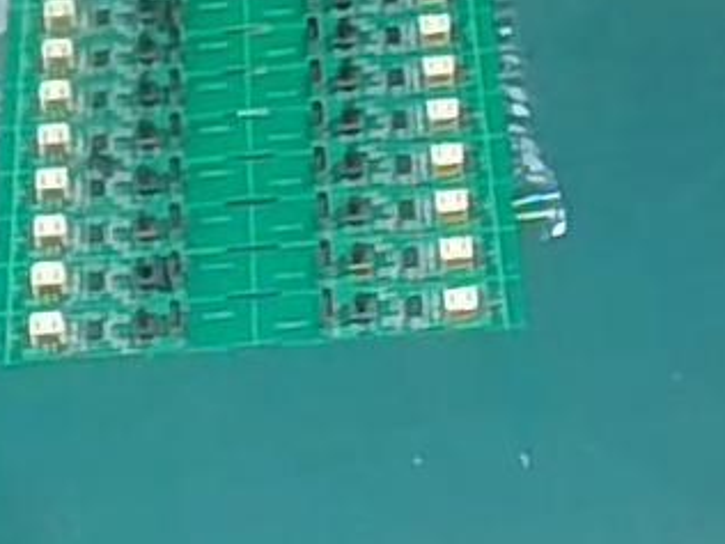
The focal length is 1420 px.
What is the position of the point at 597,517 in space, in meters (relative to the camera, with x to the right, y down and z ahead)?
(0.055, 0.057, 0.328)

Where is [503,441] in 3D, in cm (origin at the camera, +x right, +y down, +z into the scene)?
(3.4, 4.1, 33.9)

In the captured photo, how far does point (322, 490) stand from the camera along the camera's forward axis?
1.102ft

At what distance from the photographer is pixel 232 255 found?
36.8 centimetres

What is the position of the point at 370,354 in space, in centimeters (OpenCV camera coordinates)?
(0.2, 2.1, 35.3)

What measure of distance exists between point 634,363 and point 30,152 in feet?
0.553

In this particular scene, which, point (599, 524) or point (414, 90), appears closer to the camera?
point (599, 524)

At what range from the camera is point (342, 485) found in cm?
33.6

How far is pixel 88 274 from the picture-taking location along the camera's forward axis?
0.366 m

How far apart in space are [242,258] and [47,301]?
0.051 metres

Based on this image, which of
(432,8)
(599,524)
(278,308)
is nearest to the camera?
(599,524)

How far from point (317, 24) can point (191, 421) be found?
11.9 centimetres

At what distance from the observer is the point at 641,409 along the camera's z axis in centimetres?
34.2

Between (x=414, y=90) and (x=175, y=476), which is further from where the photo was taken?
(x=414, y=90)

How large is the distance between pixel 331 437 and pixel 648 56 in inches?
5.71

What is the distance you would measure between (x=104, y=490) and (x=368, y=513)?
0.064 metres

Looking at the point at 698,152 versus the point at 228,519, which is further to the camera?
the point at 698,152

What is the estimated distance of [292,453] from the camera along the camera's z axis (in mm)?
342

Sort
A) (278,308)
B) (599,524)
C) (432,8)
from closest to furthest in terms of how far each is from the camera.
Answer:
(599,524)
(278,308)
(432,8)

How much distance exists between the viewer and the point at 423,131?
0.381m

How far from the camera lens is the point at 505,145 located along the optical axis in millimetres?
381

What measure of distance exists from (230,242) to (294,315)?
0.091 ft

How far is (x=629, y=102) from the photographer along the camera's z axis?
0.393m
